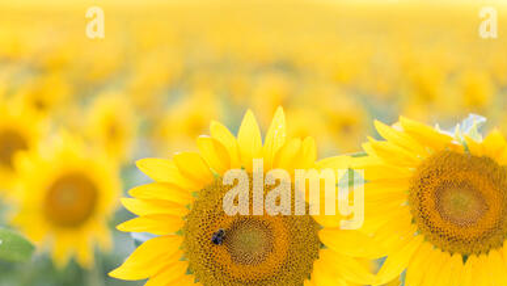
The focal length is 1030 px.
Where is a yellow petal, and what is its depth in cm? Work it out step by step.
Pixel: (150, 257)
Opposite edges: (114, 277), (181, 240)
Size in pixels = √((181 − 114)² + (277 − 240)²) = 77 px
True size ≈ 5.9 cm
Depth = focal length × true size ÷ size in pixels = 1030 × 5.9 ÷ 77 = 78.9 cm
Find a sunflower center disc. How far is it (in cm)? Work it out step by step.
Pixel: (248, 249)
Opposite edges: (184, 228), (311, 270)
Size in pixels = √((311 − 184)² + (270 − 228)²) = 134 px
True size ≈ 10.7 cm
Depth = focal length × true size ÷ size in pixels = 1030 × 10.7 ÷ 134 = 82.2 cm
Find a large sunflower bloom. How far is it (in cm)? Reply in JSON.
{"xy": [236, 256], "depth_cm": 82.3}
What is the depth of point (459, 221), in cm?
82.5
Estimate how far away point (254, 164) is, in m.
0.794
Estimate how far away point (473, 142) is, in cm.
77.5
